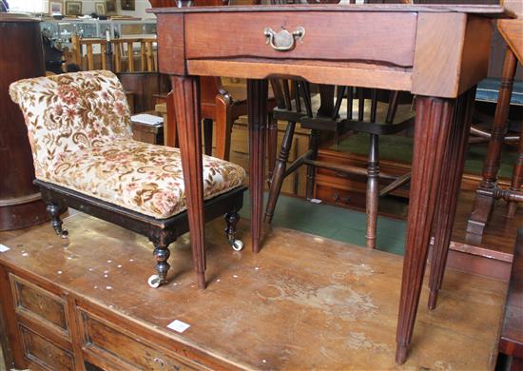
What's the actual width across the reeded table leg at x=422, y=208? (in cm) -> It measures about 5.2cm.
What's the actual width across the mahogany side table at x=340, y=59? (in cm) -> It measures about 71.1cm.
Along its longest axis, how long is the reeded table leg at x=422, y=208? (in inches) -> It's about 22.2in long.
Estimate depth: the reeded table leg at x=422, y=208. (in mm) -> The camera is 1530mm from the reeded table leg at x=422, y=208.
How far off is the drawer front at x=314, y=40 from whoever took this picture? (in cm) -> Around 156.2cm.
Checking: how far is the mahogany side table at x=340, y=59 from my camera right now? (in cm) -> 154.1cm, roughly.
